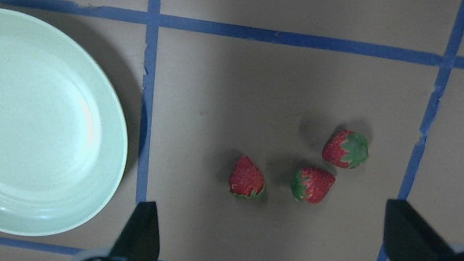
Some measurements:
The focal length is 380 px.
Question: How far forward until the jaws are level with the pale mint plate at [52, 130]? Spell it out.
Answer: Seventeen centimetres.

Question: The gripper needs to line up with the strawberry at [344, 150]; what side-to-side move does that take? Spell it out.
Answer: Right by seven centimetres.

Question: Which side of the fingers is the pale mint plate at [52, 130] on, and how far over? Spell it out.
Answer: Left by eighteen centimetres.

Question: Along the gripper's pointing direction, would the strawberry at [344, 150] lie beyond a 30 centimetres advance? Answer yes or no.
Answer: No.

